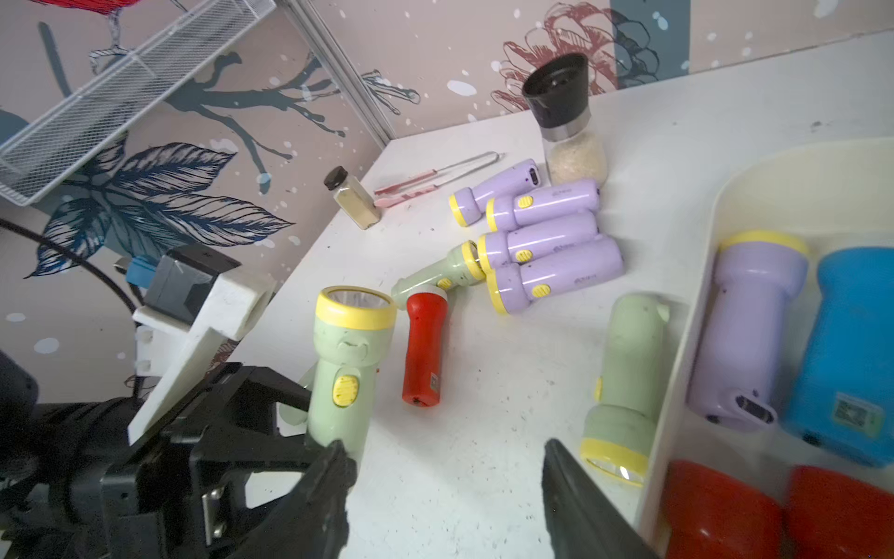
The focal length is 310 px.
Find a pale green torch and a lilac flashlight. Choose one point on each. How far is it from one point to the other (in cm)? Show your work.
Pale green torch: pixel (619, 426), depth ≈ 19.5 cm
Lilac flashlight: pixel (585, 264), depth ≈ 28.3 cm
Gap in the image plane ≈ 9.8 cm
Depth gap = 28.3 - 19.5 = 8.8 cm
Distance = sqrt(gap in the image plane^2 + depth gap^2) = sqrt(9.8^2 + 8.8^2) = 13.2 cm
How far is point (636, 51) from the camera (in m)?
0.439
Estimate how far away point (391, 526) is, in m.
0.272
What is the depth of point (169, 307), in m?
0.151
